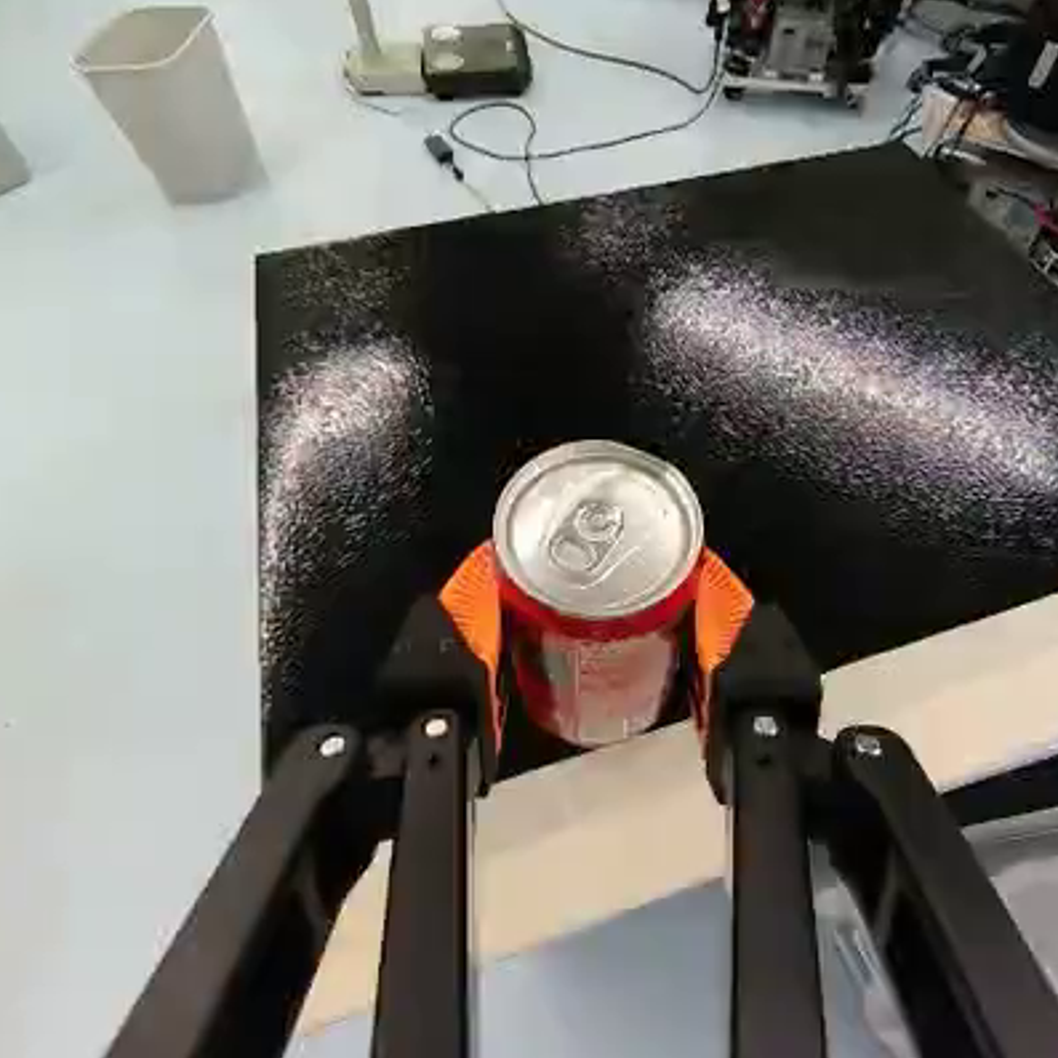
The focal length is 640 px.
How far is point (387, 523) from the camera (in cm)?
29.5
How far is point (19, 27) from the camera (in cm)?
244.1
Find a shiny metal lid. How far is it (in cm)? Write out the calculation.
Position in the image: (595, 521)
Opposite edges: (494, 529), (702, 529)
Size in pixels = 702 - 494 = 208 px
Actual size ≈ 5.6 cm
Depth = focal length × actual size / size in pixels = 640 × 5.6 / 208 = 17.2 cm
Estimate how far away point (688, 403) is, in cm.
33.5
